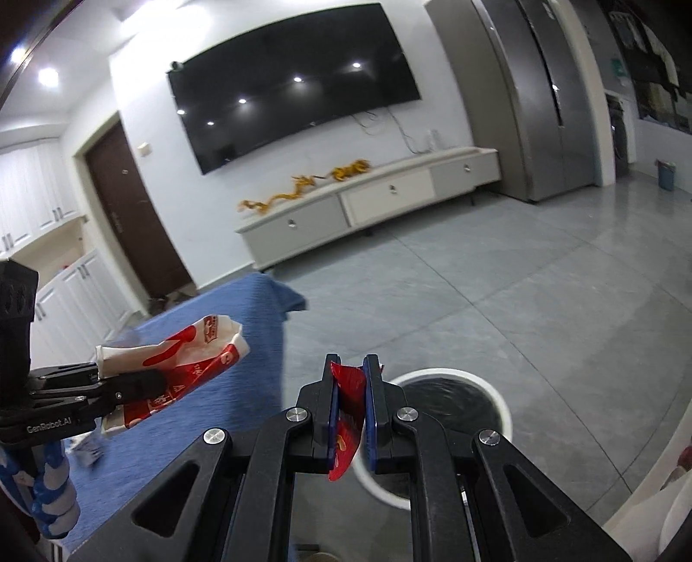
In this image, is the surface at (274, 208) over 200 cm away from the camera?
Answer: no
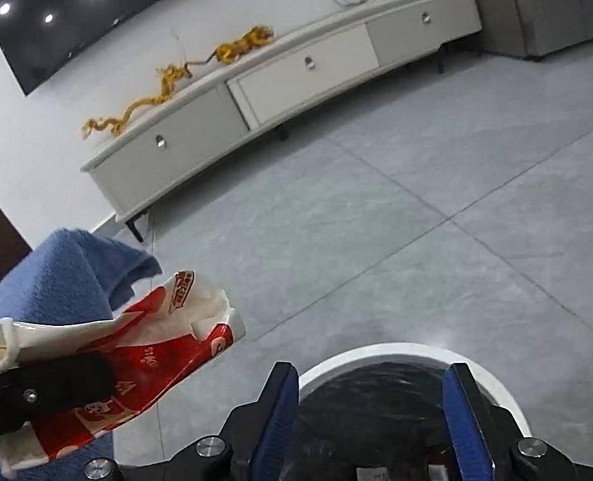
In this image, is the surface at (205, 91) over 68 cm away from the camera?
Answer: yes
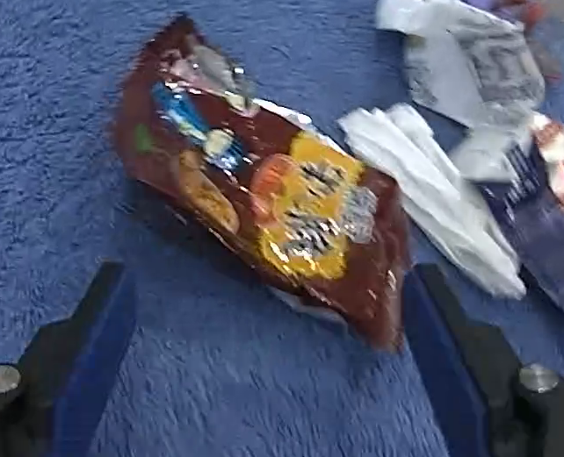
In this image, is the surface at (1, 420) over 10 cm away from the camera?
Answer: no
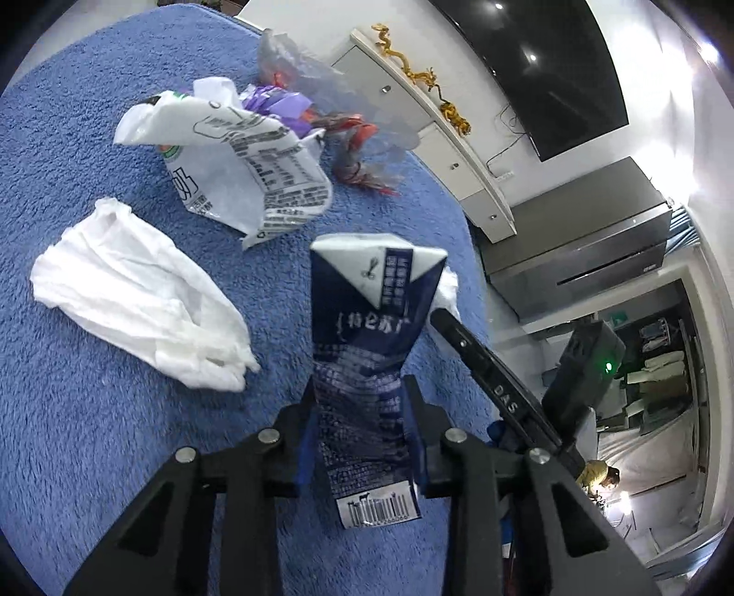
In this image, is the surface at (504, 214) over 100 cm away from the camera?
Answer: yes
